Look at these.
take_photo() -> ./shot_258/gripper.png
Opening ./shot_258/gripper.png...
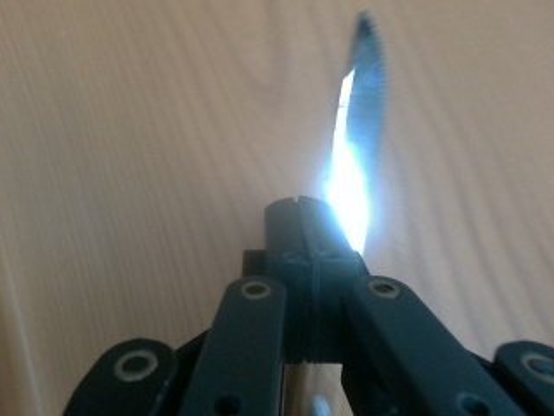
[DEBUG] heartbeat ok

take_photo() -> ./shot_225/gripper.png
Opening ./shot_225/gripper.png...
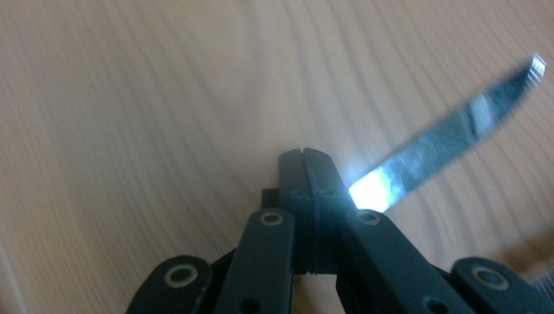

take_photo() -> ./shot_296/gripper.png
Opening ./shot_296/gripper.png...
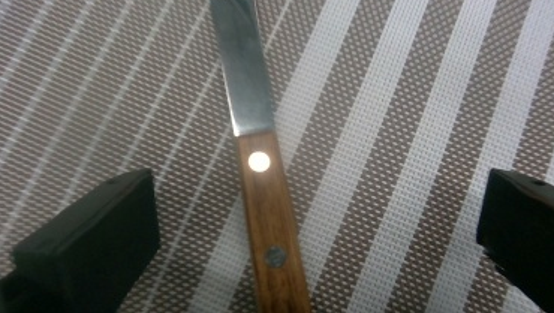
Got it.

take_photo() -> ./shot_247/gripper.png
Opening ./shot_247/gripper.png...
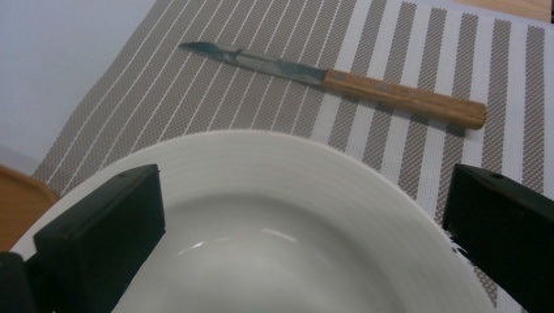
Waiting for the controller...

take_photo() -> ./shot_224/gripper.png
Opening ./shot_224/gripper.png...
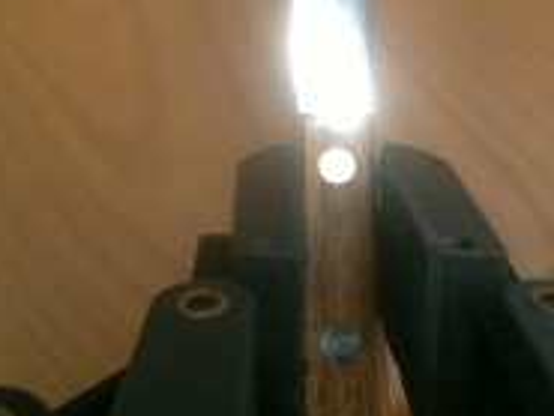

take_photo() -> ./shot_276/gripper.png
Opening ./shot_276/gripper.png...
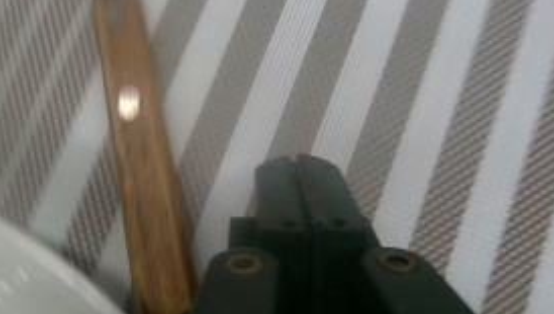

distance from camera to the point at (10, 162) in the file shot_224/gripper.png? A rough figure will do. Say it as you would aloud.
seventeen centimetres

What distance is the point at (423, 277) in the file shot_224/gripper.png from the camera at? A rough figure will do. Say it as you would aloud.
eight centimetres

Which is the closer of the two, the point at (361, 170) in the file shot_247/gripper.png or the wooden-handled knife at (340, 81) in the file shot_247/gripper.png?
the point at (361, 170) in the file shot_247/gripper.png

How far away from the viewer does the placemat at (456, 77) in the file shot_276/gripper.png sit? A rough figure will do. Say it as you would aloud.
thirteen centimetres

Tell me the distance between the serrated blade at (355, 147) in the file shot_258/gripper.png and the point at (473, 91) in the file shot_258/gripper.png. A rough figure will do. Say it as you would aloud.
five centimetres

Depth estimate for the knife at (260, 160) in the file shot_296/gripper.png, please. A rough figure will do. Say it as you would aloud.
nine centimetres

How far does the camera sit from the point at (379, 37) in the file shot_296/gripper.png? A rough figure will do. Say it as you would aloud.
eleven centimetres

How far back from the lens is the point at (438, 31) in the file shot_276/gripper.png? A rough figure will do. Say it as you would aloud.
thirteen centimetres

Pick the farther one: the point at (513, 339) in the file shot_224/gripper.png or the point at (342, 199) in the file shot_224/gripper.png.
the point at (342, 199) in the file shot_224/gripper.png

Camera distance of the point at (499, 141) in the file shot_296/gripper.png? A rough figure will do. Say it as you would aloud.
eleven centimetres

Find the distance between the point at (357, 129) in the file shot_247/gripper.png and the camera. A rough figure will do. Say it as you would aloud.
eighteen centimetres

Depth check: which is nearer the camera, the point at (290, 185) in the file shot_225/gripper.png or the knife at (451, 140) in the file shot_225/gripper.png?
the point at (290, 185) in the file shot_225/gripper.png

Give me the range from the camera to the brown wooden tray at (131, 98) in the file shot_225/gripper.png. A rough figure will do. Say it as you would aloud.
twelve centimetres

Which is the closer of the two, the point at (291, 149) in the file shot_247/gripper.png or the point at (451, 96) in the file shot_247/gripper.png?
the point at (291, 149) in the file shot_247/gripper.png

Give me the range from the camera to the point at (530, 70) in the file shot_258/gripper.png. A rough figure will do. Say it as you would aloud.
fifteen centimetres

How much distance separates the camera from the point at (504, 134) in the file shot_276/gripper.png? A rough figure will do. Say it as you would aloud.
twelve centimetres

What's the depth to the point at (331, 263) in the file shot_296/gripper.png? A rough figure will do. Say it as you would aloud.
ten centimetres

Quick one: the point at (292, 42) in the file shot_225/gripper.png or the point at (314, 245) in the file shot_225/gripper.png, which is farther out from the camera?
the point at (292, 42) in the file shot_225/gripper.png

